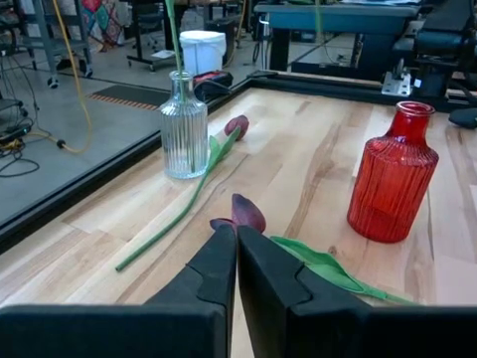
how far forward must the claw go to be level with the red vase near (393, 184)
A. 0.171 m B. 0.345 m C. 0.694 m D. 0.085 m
A.
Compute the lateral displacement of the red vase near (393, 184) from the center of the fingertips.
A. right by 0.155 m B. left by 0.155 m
A.
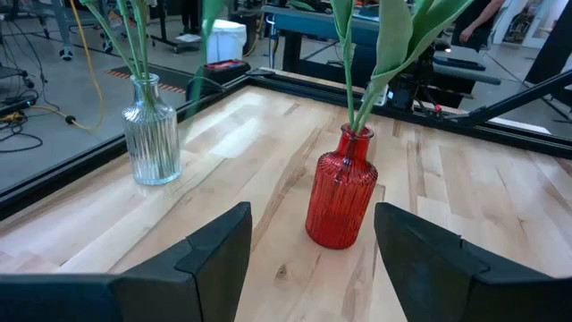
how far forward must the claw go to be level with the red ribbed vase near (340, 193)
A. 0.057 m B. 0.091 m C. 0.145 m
C.
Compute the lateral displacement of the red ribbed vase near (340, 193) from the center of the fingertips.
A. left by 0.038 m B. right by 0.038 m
B.
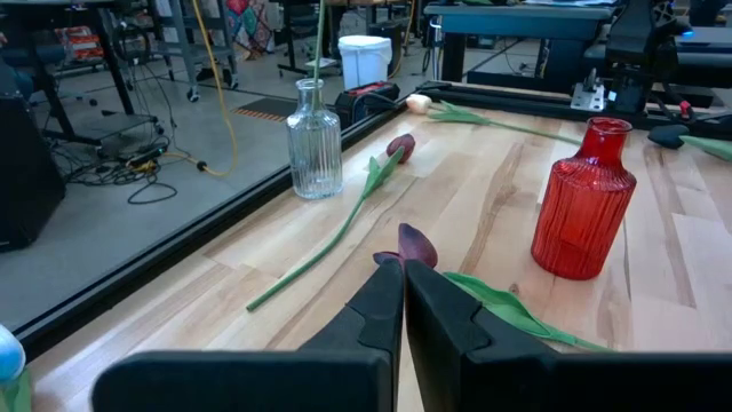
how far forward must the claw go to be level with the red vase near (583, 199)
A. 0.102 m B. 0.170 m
B.
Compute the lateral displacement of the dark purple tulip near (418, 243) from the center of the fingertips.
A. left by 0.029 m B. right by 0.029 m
B.
